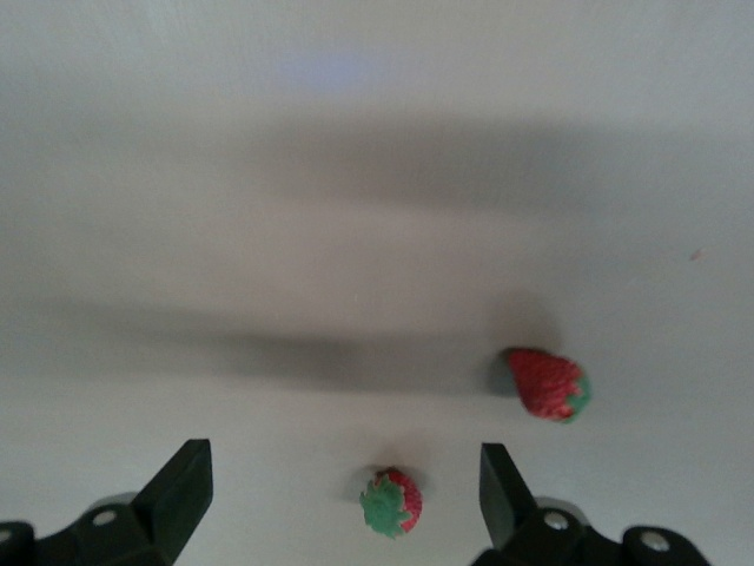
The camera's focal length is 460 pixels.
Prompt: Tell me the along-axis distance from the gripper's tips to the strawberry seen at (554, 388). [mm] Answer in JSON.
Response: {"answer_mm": 41}

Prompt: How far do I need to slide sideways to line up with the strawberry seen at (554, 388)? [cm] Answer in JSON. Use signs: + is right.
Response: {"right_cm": 9.0}

